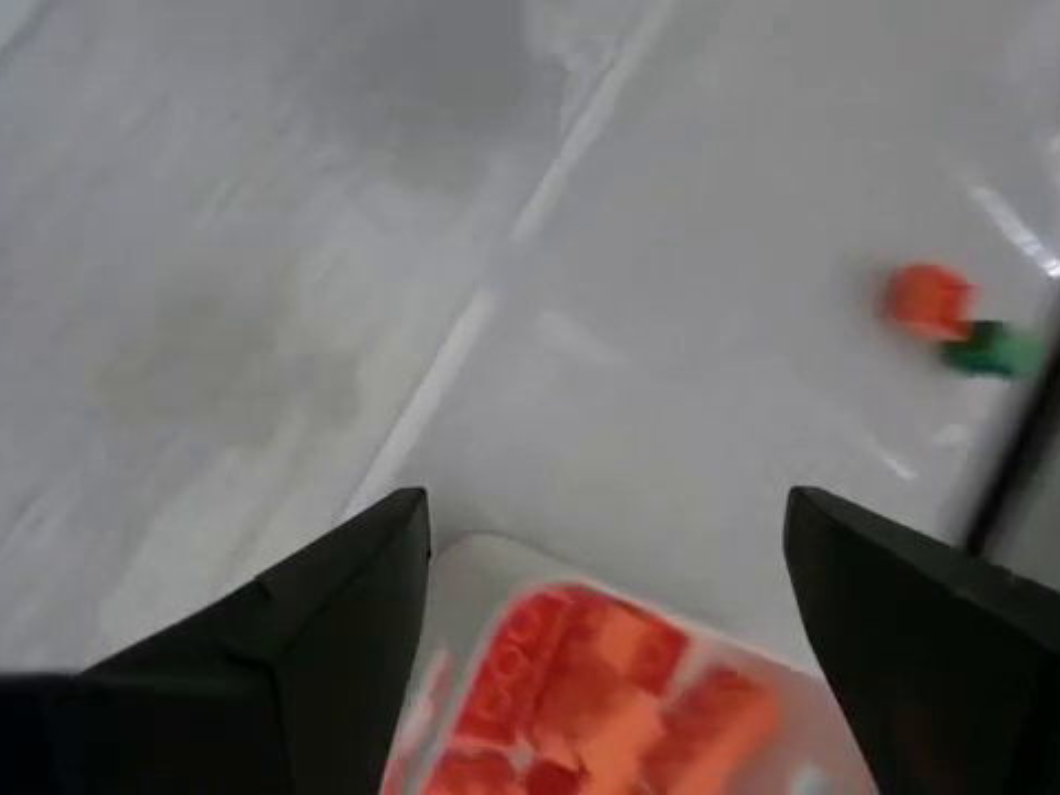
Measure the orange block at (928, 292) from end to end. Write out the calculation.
Real size ≈ 4.0 cm
Endpoints: (925, 339), (931, 264)
Apparent size = sqrt((931 - 925)^2 + (339 - 264)^2) = 75 px
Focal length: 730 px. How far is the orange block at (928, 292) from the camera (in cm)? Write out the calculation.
Depth = focal length * real size / apparent size = 730 * 4.0 / 75 = 38.9 cm
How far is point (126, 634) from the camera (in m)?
0.252
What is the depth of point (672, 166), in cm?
32.1
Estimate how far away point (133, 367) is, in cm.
24.3
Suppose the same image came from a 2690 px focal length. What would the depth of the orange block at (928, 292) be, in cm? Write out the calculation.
Depth = focal length * real size / apparent size = 2690 * 4.0 / 75 = 143.5 cm
